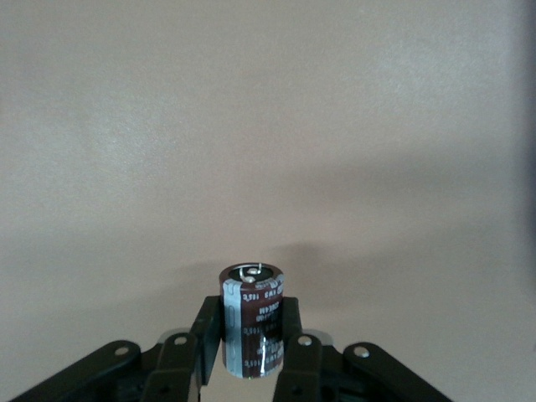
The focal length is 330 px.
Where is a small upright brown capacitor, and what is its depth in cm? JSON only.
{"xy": [253, 311], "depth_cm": 14.1}
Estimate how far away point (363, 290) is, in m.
0.227
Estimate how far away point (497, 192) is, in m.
0.218
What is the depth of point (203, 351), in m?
0.124
